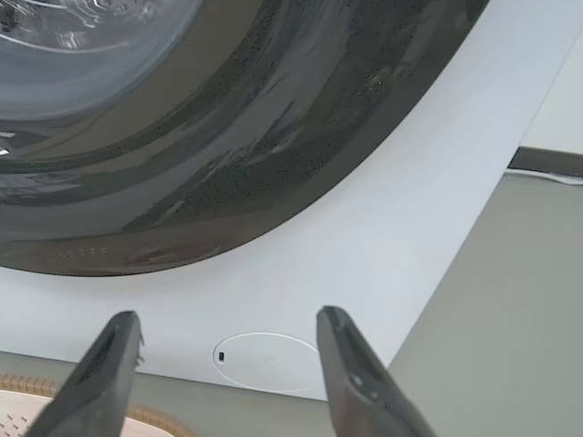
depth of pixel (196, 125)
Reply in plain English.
8.3in.

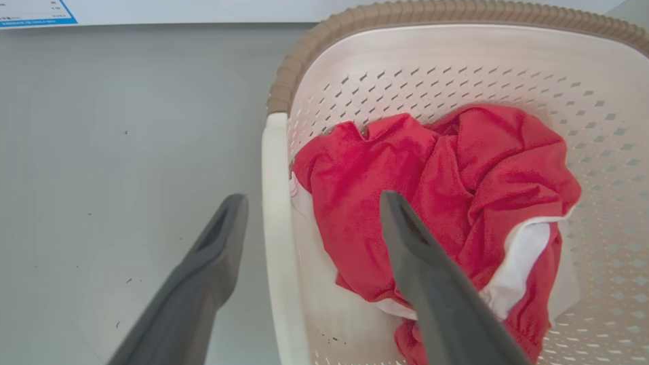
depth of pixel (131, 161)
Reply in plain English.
10.7in.

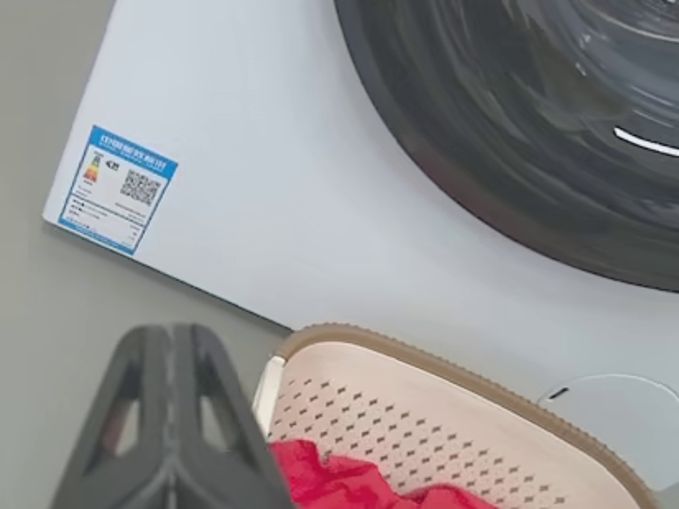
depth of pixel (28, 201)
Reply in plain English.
26.6in.

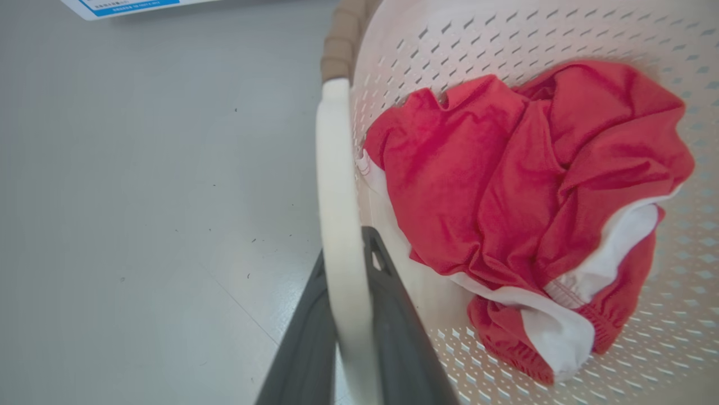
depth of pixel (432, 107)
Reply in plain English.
8.3in.

